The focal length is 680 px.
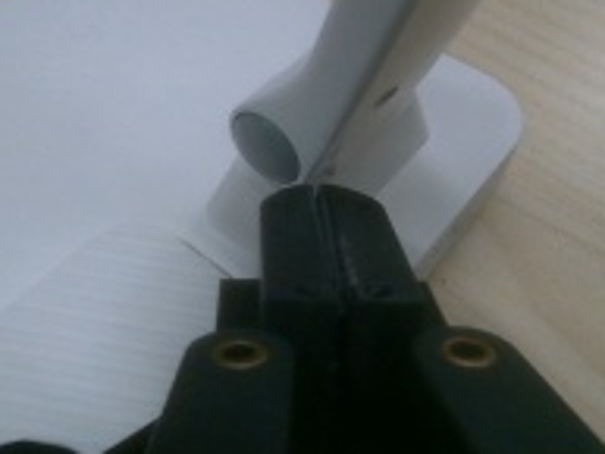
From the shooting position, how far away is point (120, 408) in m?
0.099

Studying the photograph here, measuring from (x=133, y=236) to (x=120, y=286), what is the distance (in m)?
0.011

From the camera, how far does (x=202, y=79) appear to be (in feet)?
0.483

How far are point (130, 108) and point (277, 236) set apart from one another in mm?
71

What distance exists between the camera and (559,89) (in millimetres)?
176

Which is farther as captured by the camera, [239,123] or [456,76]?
[456,76]

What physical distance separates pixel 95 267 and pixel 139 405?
0.085 ft

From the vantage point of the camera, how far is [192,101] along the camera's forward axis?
0.469ft

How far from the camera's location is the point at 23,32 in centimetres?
15.3

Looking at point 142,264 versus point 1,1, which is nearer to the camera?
point 142,264

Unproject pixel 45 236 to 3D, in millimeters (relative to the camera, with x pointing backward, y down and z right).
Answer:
(-121, 2, -47)

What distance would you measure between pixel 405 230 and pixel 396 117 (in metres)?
0.022

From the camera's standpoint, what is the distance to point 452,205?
0.122m

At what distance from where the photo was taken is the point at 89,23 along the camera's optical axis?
15.7 centimetres

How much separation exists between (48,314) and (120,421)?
0.022 meters

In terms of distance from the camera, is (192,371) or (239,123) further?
(239,123)

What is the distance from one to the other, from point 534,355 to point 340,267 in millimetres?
68

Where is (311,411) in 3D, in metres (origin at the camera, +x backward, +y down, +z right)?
(-0.076, 0.020, 0.001)

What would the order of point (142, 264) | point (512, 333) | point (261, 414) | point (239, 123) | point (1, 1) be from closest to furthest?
1. point (261, 414)
2. point (239, 123)
3. point (142, 264)
4. point (512, 333)
5. point (1, 1)

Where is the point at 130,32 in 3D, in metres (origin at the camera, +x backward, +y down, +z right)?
(-0.155, -0.046, -0.041)

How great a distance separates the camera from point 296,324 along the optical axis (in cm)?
7.5

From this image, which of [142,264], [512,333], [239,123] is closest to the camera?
[239,123]

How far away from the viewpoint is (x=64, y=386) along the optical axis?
0.100 meters
